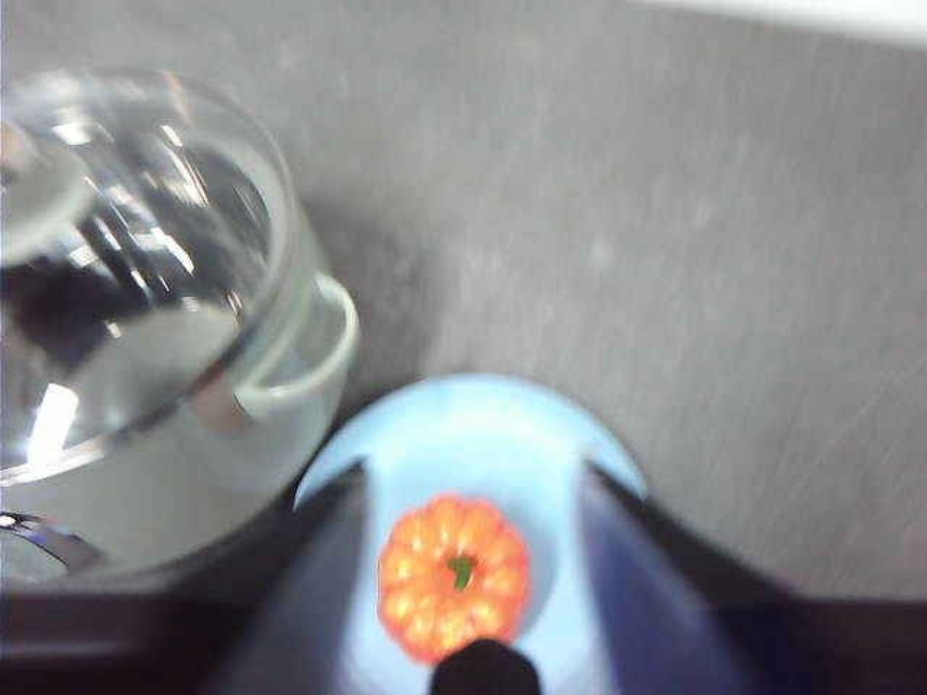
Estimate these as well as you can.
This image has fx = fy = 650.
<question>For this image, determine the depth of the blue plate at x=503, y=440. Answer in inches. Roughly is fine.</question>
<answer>15</answer>
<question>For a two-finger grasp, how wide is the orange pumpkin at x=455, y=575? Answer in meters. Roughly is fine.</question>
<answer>0.07</answer>
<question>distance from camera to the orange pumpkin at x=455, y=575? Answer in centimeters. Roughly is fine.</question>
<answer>30</answer>
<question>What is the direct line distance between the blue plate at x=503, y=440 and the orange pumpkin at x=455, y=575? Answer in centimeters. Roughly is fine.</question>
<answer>11</answer>
